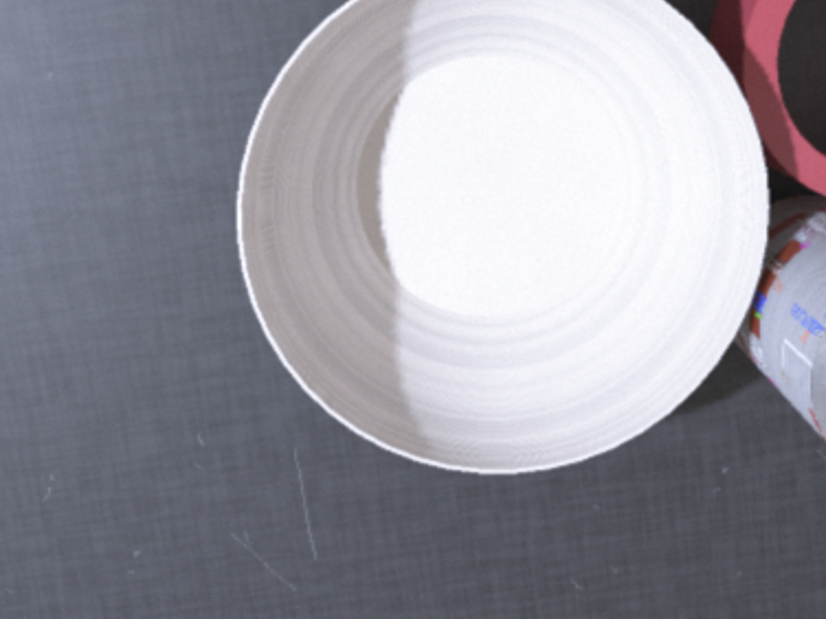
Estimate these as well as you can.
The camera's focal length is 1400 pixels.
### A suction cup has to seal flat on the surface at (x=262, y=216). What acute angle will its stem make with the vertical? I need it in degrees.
68 degrees

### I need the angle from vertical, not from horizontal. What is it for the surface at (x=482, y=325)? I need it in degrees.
45 degrees

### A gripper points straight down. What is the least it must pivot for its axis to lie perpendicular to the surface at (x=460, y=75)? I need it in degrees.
0 degrees

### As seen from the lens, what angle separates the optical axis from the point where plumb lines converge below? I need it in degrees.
15 degrees

